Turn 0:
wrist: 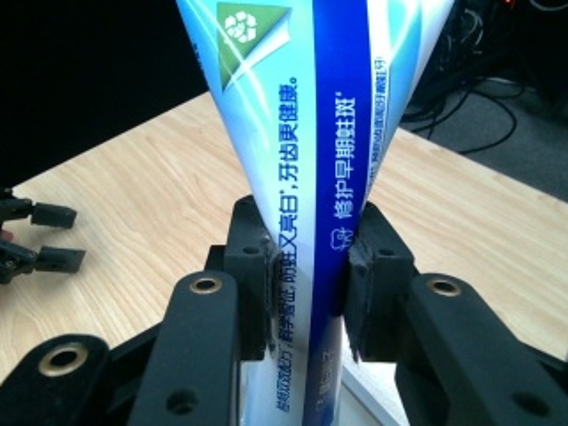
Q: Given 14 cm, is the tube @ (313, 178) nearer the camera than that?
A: Yes
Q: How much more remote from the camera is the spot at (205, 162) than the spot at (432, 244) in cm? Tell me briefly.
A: About 10.8 cm further away.
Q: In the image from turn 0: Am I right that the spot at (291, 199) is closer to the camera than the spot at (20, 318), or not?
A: Yes
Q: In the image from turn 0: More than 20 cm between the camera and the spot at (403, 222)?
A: Yes
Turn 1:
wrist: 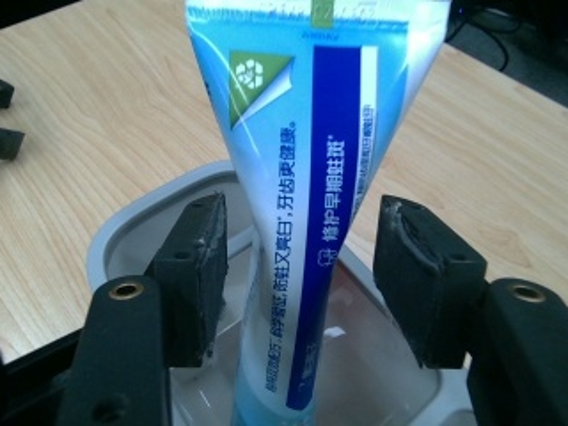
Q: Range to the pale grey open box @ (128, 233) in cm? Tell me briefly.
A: Approximately 14.0 cm.
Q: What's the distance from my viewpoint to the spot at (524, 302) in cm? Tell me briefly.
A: Roughly 6.8 cm.
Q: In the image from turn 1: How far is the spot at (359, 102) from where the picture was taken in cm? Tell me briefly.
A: Estimated at 8.5 cm.
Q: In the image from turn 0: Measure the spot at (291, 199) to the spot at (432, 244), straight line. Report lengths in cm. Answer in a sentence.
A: It's about 31.9 cm.
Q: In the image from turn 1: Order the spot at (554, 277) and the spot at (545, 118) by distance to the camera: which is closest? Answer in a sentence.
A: Pretty sure it's the spot at (554, 277).
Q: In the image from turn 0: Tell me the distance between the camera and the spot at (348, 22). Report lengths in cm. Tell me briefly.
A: Looks like 6.7 cm.
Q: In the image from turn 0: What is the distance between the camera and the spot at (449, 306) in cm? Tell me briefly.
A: 6.8 cm from the camera.
